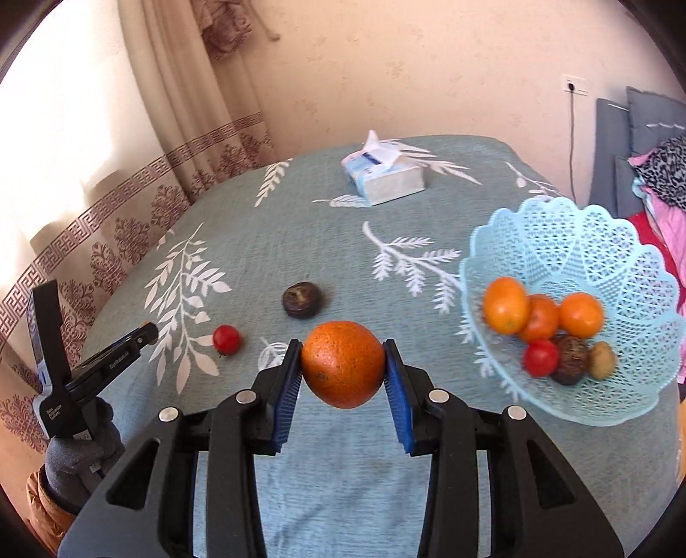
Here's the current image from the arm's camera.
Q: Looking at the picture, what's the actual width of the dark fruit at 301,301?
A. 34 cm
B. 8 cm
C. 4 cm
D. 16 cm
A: C. 4 cm
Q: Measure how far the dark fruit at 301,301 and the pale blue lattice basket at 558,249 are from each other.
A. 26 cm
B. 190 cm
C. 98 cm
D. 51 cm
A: A. 26 cm
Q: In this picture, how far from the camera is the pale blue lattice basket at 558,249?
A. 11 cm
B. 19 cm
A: B. 19 cm
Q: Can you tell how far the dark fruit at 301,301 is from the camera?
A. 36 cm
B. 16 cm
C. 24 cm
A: C. 24 cm
